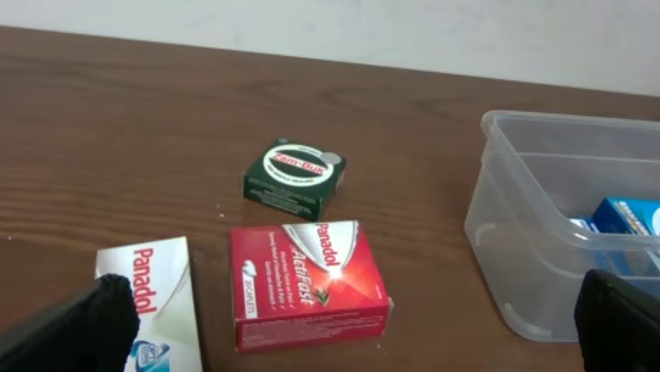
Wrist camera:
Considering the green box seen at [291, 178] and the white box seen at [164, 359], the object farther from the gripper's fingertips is the green box.
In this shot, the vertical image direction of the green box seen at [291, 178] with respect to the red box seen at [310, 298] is up.
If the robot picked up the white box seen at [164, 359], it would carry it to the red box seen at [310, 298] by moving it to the right in the frame.
